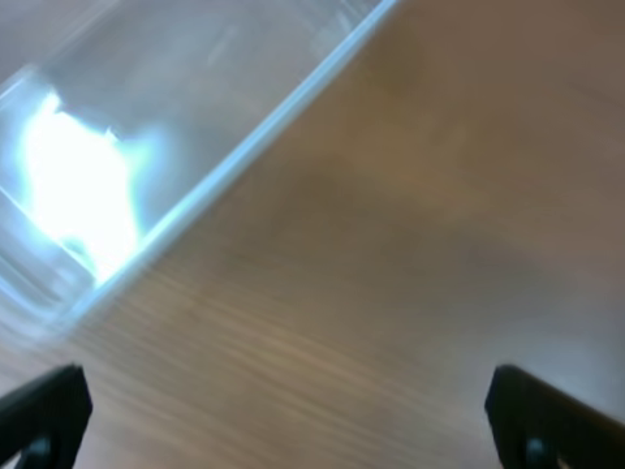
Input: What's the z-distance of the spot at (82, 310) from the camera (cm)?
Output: 27.8 centimeters
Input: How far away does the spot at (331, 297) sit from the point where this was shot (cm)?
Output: 31.5 centimeters
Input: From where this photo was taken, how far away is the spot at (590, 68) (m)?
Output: 0.410 meters
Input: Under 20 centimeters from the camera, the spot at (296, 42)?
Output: no
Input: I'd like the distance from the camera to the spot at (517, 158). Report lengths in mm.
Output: 373 millimeters
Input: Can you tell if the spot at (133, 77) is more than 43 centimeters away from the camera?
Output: no
